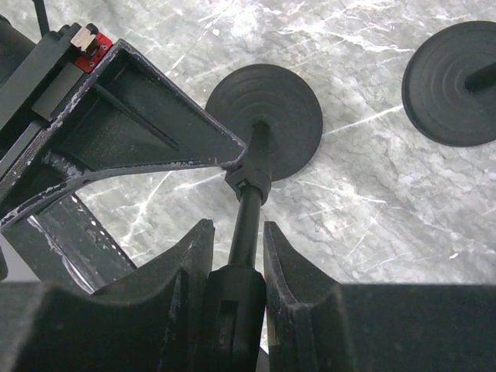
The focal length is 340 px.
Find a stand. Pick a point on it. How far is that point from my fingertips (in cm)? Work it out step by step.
Where the fingertips would meet: at (237, 226), depth ≈ 14.9 cm
Stand: at (476, 70), depth ≈ 28.9 cm
Forward = object depth − fingertip depth = 28.9 − 14.9 = 14.0 cm
Right of the fingertips ≈ 20.1 cm
Down from the fingertips ≈ -11.8 cm
Distance = √(forward² + right² + down²) = √(14.0² + 20.1² + (-11.8)²) = 27.2 cm
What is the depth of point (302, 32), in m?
0.334
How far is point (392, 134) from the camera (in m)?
0.327
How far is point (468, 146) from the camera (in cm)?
30.8
